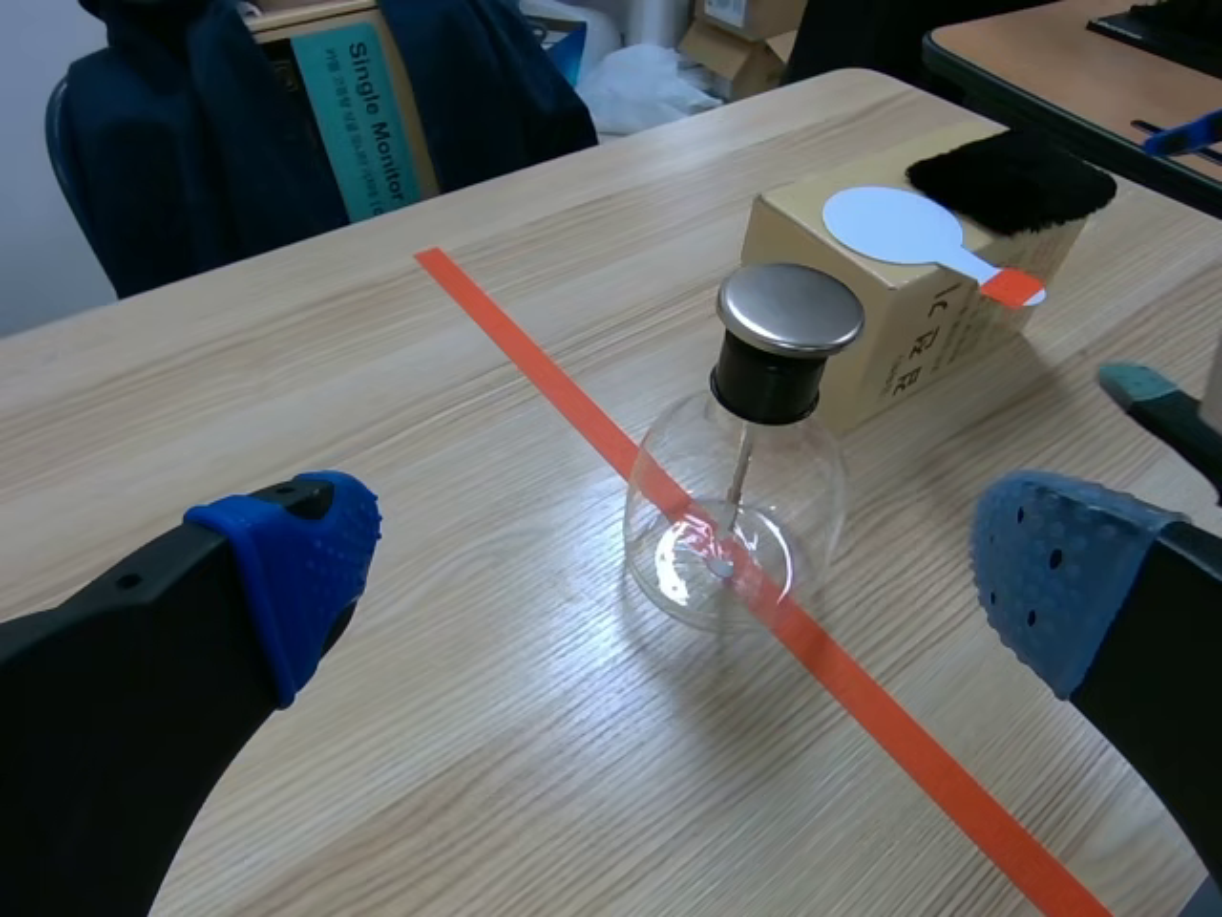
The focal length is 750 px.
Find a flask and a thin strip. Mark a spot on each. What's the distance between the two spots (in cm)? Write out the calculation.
Flask: at (736, 482), depth ≈ 27.7 cm
Thin strip: at (1054, 889), depth ≈ 27.3 cm
Difference across the image ≈ 19.0 cm
Depth difference = 27.7 − 27.3 = 0.4 cm
Straight-line distance = √(difference across the image² + depth difference²) = √(19.0² + 0.4²) = 19.0 cm
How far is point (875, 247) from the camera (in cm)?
35.7
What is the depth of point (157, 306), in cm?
47.6
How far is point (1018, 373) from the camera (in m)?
0.46
